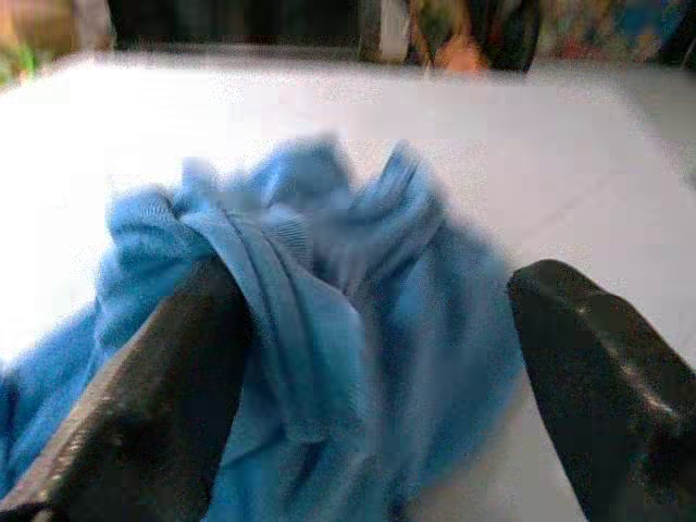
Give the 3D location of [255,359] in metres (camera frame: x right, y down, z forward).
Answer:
(-0.017, 0.020, 0.084)

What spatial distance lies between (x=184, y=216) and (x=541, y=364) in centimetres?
8.0

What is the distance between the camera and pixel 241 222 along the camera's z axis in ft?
0.300

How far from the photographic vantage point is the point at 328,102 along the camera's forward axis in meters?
0.508

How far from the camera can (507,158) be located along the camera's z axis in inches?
16.02

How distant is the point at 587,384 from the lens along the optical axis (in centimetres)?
7.1

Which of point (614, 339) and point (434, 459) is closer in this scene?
point (614, 339)

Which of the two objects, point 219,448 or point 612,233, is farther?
point 612,233

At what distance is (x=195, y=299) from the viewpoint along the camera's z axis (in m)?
0.072

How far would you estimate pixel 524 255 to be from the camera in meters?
0.293

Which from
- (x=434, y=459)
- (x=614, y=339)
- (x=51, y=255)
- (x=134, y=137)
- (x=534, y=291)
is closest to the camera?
(x=614, y=339)

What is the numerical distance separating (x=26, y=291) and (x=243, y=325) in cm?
23.6

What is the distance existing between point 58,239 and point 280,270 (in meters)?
0.272

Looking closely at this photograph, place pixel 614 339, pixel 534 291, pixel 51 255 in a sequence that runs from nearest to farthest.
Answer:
pixel 614 339
pixel 534 291
pixel 51 255

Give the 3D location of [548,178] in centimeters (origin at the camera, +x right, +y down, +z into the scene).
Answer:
(17.2, -6.6, 37.7)

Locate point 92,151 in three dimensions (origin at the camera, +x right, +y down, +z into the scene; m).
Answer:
(-0.227, -0.094, 0.396)

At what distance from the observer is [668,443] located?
0.057 m

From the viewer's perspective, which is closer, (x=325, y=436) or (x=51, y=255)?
(x=325, y=436)

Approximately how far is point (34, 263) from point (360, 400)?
0.885 ft

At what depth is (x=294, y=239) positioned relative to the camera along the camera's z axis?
0.339 feet

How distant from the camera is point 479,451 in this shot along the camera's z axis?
18.0 centimetres

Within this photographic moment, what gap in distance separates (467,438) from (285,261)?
5.17 inches

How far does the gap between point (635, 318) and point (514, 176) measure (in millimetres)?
331
